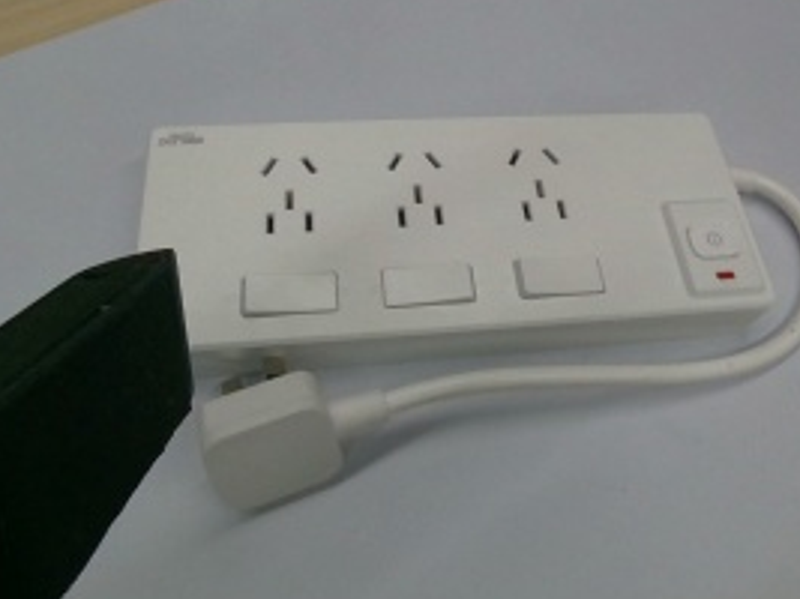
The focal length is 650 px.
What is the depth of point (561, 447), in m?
0.22
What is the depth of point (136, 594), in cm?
18.5
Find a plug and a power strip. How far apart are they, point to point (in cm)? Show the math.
Plug: at (280, 432), depth ≈ 17.8 cm
Power strip: at (382, 241), depth ≈ 21.8 cm
Offset in the image plane ≈ 5.9 cm
Depth offset = 21.8 - 17.8 = 4.0 cm
Straight-line distance = √(offset in the image plane² + depth offset²) = √(5.9² + 4.0²) = 7.1 cm
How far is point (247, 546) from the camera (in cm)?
19.3
